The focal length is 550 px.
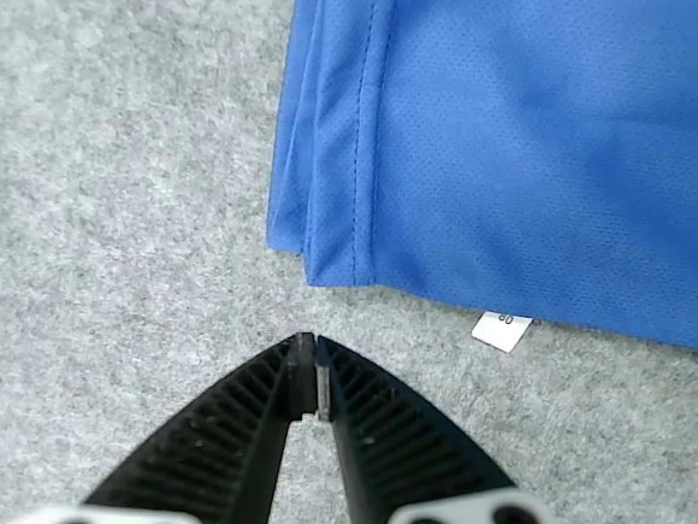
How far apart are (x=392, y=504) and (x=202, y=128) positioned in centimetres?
11.9

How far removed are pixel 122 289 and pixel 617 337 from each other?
15.3 cm

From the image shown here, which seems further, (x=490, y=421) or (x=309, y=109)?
(x=490, y=421)

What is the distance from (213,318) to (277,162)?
0.055 m

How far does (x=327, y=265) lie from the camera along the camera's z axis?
15.1 centimetres

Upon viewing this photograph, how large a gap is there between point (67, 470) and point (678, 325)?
20.1cm

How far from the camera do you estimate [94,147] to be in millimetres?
163

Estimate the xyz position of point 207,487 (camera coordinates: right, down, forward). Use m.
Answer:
(-0.021, 0.034, 0.083)

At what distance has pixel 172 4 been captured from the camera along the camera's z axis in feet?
0.497

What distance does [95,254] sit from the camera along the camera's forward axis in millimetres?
171

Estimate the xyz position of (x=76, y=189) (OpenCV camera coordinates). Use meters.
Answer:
(-0.083, -0.022, 0.166)

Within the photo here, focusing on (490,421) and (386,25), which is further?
(490,421)

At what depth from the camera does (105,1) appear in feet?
0.500

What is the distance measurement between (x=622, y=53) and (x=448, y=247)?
0.217 ft

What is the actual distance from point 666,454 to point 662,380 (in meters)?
0.025

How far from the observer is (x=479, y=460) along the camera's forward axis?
8.8 cm

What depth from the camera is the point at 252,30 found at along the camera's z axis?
5.97 inches

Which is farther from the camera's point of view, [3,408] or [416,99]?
[3,408]

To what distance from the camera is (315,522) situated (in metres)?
0.189

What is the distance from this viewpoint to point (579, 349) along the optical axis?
167 millimetres

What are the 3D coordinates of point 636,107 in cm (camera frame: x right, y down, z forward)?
(7.5, -4.0, 14.6)
